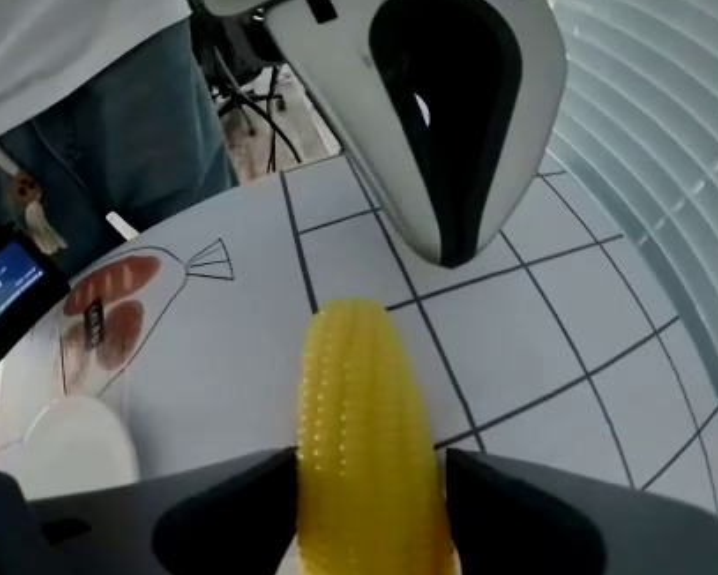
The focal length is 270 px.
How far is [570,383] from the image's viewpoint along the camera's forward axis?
9.8 centimetres

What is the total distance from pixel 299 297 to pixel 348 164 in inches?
4.33

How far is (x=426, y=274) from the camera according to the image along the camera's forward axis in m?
0.135

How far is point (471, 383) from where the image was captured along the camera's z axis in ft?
0.345

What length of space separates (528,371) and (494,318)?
3.0 cm

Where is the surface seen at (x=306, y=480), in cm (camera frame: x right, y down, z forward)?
(-1.7, 5.9, 6.9)

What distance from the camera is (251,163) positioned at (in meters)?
1.485

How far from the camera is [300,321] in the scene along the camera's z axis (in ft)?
0.426

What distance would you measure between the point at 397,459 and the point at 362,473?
0.037 feet

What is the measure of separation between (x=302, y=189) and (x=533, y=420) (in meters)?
0.191

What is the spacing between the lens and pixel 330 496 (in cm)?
6.2

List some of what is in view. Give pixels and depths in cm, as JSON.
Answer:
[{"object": "yellow corn cob", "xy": [360, 404], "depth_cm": 7.8}]

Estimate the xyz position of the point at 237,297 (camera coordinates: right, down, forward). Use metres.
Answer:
(-0.068, 0.004, 0.143)

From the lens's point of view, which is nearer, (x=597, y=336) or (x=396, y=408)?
(x=396, y=408)

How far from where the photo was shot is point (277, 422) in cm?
10.6

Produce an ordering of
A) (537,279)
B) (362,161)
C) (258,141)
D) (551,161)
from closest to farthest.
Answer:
(362,161) < (537,279) < (551,161) < (258,141)

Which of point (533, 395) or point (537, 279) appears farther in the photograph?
point (537, 279)

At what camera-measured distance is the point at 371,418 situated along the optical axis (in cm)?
7.5
